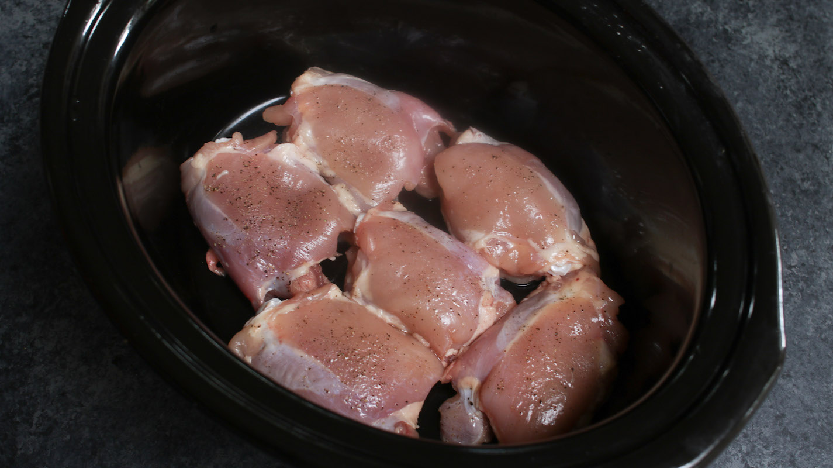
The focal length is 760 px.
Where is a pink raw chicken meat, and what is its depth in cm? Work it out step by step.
Location: (341, 358)
Endpoints: (249, 321), (427, 393)
Size in pixels = sqrt((427 - 249)^2 + (393 - 321)^2) = 192 px
True size ≈ 9.3 cm
Depth = focal length * true size / size in pixels = 760 * 9.3 / 192 = 36.8 cm
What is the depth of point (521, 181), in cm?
41.6
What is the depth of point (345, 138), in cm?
42.3
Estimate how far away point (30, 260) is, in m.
0.417
